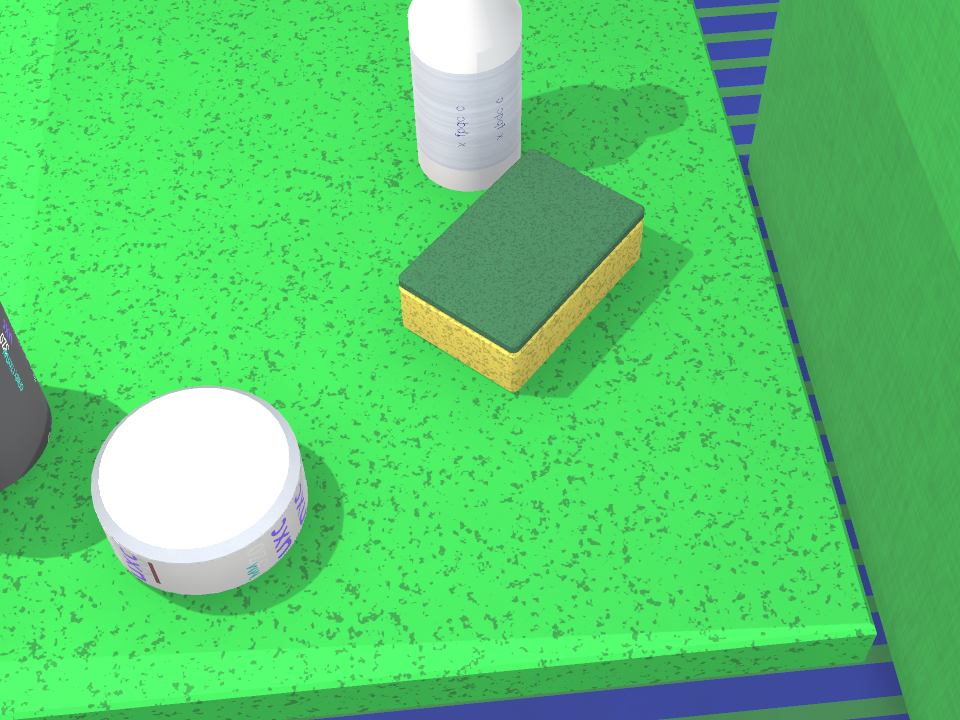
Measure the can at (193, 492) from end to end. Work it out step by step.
True size ≈ 8.3 cm
Edge pixels: (105, 533), (297, 446)
Size in pixels = sqrt((297 - 105)^2 + (533 - 446)^2) = 211 px
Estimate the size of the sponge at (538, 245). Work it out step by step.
True size ≈ 10.7 cm
Edge pixels: (443, 350), (596, 182)
Size in pixels = sqrt((596 - 443)^2 + (350 - 182)^2) = 227 px
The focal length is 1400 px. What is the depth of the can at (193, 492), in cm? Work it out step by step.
Depth = focal length * true size / size in pixels = 1400 * 8.3 / 211 = 55.1 cm
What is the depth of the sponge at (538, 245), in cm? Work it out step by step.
Depth = focal length * true size / size in pixels = 1400 * 10.7 / 227 = 66.0 cm
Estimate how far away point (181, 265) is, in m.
0.676
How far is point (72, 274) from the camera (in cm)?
67.4
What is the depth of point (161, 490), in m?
0.560
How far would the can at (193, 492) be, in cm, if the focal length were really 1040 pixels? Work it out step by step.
Depth = focal length * true size / size in pixels = 1040 * 8.3 / 211 = 40.9 cm
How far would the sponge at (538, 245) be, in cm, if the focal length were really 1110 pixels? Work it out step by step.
Depth = focal length * true size / size in pixels = 1110 * 10.7 / 227 = 52.3 cm
